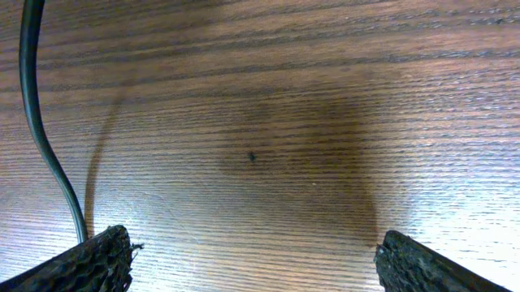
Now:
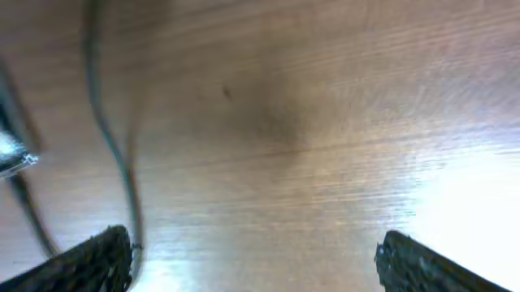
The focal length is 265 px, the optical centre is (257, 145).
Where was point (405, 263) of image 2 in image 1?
on the gripper
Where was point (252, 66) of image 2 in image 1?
[292, 123]
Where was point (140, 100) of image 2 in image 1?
[139, 143]
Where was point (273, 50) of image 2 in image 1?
[325, 107]
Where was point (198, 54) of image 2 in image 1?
[221, 97]
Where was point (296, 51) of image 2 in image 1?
[358, 113]
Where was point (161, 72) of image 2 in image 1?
[169, 113]
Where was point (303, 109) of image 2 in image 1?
[357, 190]
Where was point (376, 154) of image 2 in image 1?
hidden
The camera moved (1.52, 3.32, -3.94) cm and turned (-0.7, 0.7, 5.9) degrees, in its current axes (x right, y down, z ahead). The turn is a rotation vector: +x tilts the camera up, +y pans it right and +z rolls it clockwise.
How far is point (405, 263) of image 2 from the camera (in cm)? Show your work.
Same point in image 1: it moves with the camera, so can't triangulate
Estimated depth ≈ 8.0 cm
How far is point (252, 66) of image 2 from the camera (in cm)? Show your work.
Same point in image 1: (292, 123)
Lens distortion: small
With the camera's turn undone = (292, 123) rotated by (0.7, -0.7, -5.9) degrees = (286, 116)
Shift in y = 116 − 66 = 50 px
Pixels from centre = 116 − 145 = -29 px
Depth = (focal length × move down − pixels from centre × move ahead) ÷ shift = (265 × 3.32 − (-29) × (-3.94)) ÷ 50 = (879.8 − 114.26) ÷ 50 = 765.54 ÷ 50 = 15.3 cm
